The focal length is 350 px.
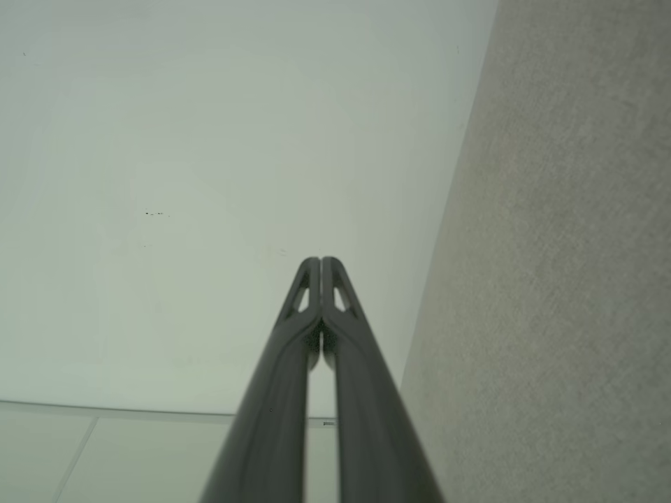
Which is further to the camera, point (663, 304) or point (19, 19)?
point (19, 19)

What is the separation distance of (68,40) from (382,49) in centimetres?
46.4

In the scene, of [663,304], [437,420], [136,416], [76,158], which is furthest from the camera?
[136,416]

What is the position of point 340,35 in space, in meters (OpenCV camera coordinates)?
(0.006, -0.308, 0.478)

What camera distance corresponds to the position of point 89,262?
0.684 metres

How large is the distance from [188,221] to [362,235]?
339 mm

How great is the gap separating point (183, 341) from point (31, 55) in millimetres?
614

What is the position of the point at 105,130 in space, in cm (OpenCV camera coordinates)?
(-38.6, -20.3, 54.4)

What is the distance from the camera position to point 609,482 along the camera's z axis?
0.537ft

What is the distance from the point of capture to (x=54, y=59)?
1.570 feet

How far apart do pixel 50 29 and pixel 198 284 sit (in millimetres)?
485

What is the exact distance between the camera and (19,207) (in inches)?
24.07

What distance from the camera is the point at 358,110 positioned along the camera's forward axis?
0.538 meters

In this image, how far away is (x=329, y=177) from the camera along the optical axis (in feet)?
1.978

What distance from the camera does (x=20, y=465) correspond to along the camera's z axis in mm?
719

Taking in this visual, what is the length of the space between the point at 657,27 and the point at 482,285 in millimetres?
192

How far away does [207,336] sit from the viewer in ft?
2.560

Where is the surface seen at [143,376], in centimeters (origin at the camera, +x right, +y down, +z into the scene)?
(-50.5, 32.8, 86.6)

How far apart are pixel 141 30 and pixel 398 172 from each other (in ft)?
1.477

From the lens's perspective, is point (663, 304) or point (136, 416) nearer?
point (663, 304)

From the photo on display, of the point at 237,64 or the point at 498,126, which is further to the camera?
the point at 237,64

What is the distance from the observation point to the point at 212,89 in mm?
516

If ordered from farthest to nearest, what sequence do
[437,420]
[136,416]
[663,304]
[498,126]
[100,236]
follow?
[136,416]
[100,236]
[437,420]
[498,126]
[663,304]
